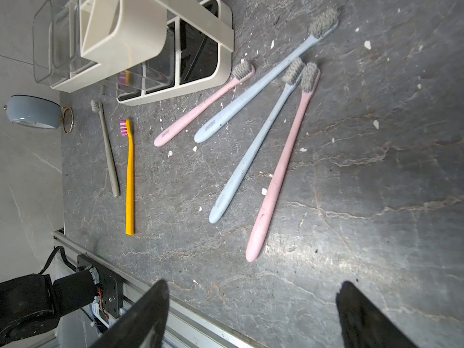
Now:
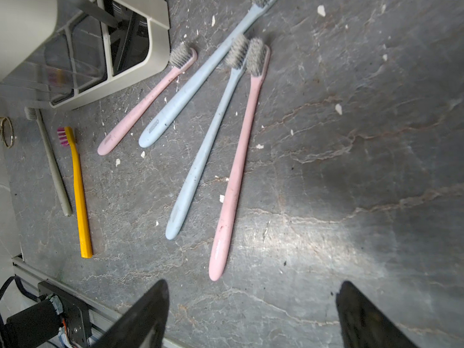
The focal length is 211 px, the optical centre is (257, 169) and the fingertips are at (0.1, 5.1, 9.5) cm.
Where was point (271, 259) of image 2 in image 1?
[303, 246]
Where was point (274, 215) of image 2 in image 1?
[310, 208]
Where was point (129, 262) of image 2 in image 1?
[169, 241]
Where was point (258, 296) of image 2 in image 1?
[288, 279]
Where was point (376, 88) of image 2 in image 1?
[409, 110]
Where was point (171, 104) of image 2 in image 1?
[228, 108]
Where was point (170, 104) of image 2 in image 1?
[227, 109]
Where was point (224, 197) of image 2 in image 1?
[267, 190]
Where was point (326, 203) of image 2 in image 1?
[358, 201]
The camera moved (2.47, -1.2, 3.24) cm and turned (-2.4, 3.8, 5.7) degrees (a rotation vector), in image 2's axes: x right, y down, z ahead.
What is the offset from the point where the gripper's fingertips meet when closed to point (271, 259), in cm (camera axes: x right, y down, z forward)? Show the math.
In image 1: (303, 246)
Lens distortion: small
Corrected for the turn = (303, 246) rotated by (2.4, -3.8, -5.7) degrees = (295, 231)
Disparity in y = 231 − 259 = -28 px
Pixels from centre = 231 − 169 = 62 px
Depth = (focal length × move down − pixels from centre × move ahead) ÷ disparity = (211 × (-1.2) − 62 × 3.24) ÷ (-28) = (-253.2 − 200.88) ÷ (-28) = -454.08 ÷ (-28) = 16.2 cm
Right of the camera ≈ 1.1 cm
Down from the camera ≈ 6.4 cm
From the fingertips = (right, down, depth) − fingertips = (1.1, 6.4, 16.2) − (0.1, 5.1, 9.5) = (1.0, 1.3, 6.7) cm
Would the fingertips close on that exact spot? no
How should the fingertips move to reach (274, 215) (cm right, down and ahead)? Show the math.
In image 1: (310, 208)
Lens distortion: small
Corrected for the turn = (310, 208) rotated by (2.4, -3.8, -5.7) degrees = (298, 194)
Disparity in x = 298 − 274 = 24 px
Pixels from centre = 298 − 257 = 41 px
Depth = (focal length × move right − pixels from centre × move ahead) ÷ disparity = (211 × 2.47 − 41 × 3.24) ÷ 24 = (521.17 − 132.84) ÷ 24 = 388.33 ÷ 24 = 16.2 cm
Right of the camera ≈ 1.3 cm
Down from the camera ≈ 3.3 cm
From the fingertips = (right, down, depth) − fingertips = (1.3, 3.3, 16.2) − (0.1, 5.1, 9.5) = (1.2, -1.8, 6.7) cm
Would the fingertips close on that exact spot? no
